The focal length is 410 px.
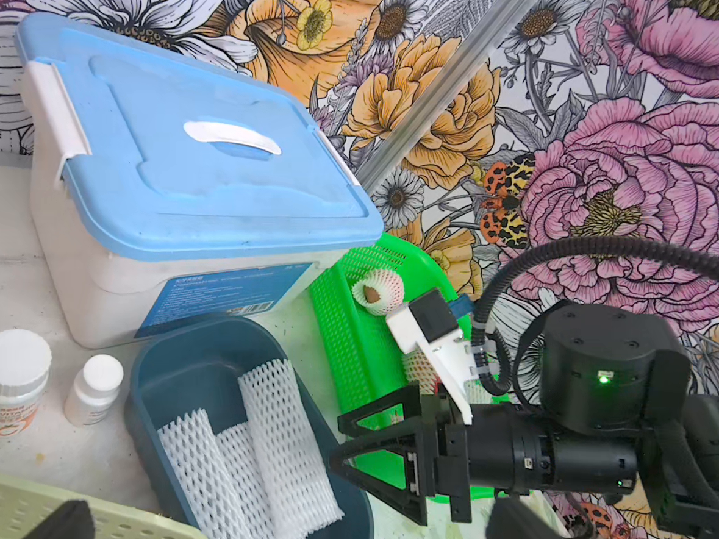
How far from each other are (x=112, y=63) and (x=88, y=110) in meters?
0.079

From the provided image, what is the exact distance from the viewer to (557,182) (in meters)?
0.763

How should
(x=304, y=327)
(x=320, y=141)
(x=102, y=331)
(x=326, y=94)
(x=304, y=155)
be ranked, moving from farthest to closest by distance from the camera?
(x=326, y=94) > (x=304, y=327) > (x=320, y=141) > (x=304, y=155) > (x=102, y=331)

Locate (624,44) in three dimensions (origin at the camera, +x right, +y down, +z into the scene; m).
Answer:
(0.388, -0.313, 0.707)

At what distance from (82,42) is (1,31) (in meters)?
0.123

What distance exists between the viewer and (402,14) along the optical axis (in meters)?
0.674

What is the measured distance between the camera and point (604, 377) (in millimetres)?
266

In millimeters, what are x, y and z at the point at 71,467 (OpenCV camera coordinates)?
(-228, 147, 286)

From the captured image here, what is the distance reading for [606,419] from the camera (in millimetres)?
282

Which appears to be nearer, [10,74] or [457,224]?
[10,74]

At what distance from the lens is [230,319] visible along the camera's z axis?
1.315 ft

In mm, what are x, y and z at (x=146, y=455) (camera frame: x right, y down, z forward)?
(-174, 143, 306)

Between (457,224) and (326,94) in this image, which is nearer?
(326,94)

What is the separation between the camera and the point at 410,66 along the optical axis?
0.780 metres

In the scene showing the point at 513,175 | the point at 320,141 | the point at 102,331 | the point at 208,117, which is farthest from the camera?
the point at 513,175

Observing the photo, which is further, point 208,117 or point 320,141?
point 320,141

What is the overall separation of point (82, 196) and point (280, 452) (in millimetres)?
254

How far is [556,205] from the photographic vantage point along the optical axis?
765 mm

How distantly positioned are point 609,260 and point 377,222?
1.512ft

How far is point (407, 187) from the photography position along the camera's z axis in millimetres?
932

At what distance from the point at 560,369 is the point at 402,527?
0.298 m

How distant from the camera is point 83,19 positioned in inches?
15.70

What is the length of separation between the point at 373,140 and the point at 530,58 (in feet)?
0.977
